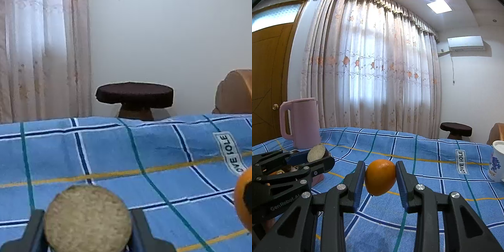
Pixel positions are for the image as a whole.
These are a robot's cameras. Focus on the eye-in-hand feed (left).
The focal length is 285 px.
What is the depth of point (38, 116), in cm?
192.5
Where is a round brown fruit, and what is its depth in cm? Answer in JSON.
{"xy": [88, 230], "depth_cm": 10.3}
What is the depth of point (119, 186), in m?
0.363
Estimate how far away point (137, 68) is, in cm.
251.0
